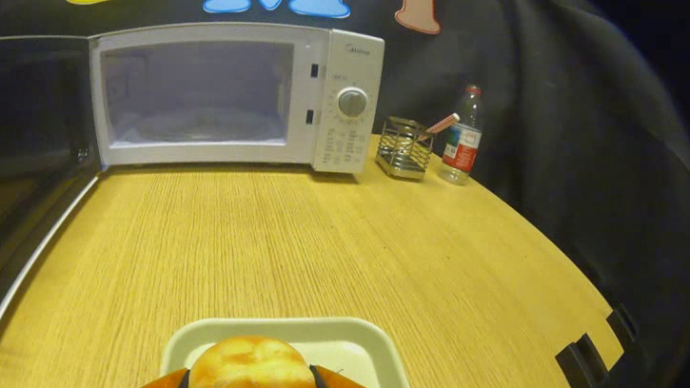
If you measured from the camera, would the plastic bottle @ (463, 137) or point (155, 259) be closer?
point (155, 259)

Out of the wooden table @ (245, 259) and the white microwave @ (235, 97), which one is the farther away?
the white microwave

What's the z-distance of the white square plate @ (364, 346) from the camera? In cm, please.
around 19.4 cm

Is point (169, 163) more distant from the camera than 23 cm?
yes

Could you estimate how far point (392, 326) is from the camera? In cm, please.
around 22.0 cm

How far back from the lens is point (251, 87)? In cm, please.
around 38.0 cm

